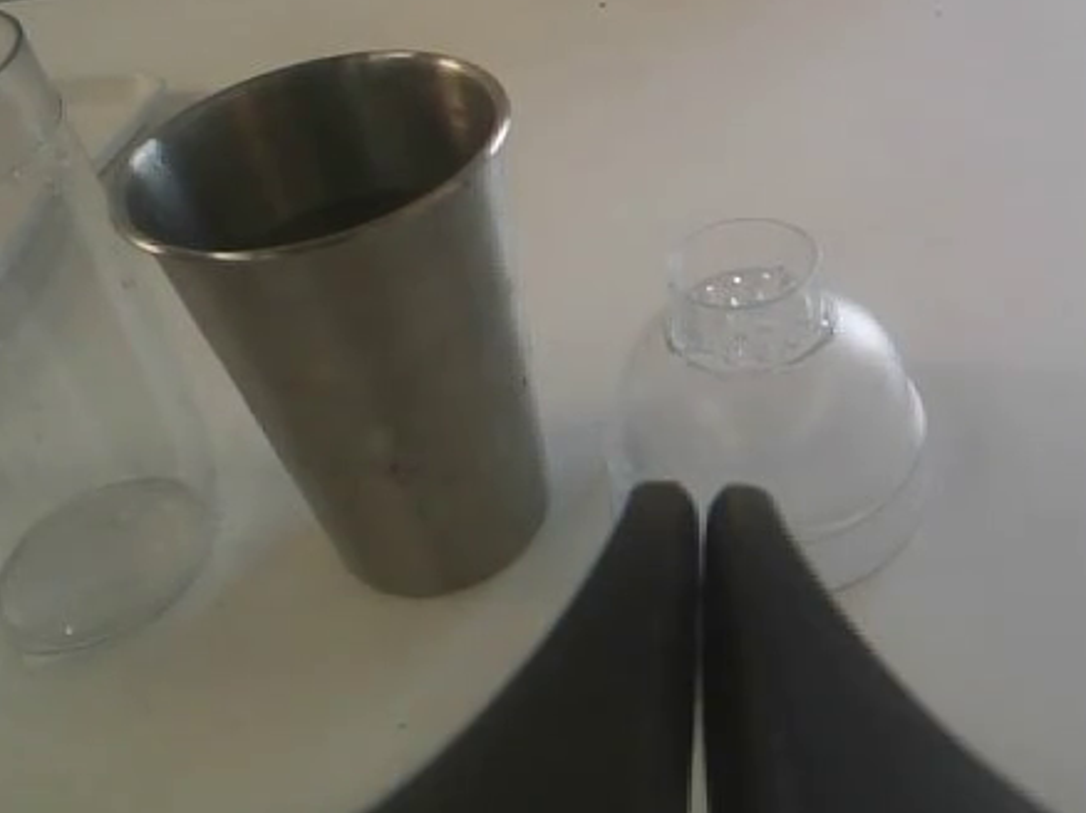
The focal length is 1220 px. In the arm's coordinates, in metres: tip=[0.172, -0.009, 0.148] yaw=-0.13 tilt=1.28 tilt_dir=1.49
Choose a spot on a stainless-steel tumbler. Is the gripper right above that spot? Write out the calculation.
Stainless-steel tumbler: at (316, 206)
Spot straight below the gripper: below the picture
Error right in the picture ≈ -0.107 m
Error up in the picture ≈ 0.191 m
Picture right, in the arm's axes = (cos(yaw), sin(yaw)) = (cos(-0.13), sin(-0.13)) = (0.992, -0.130)
Picture up, in the arm's axes = (-sin(yaw), cos(yaw)) = (0.130, 0.992)
Move = error right · picture right + error up · picture up = -0.107 · (0.992, -0.130) + 0.191 · (0.130, 0.992) = (-0.081, 0.203) m
New position = tip + move = (0.172, -0.009) + (-0.081, 0.203) = (0.091, 0.194) m
Length of the move = √((-0.081)² + 0.203²) = 0.219 m
Lined up (within 0.02 m)? 0.219 ≥ 0.02, so no
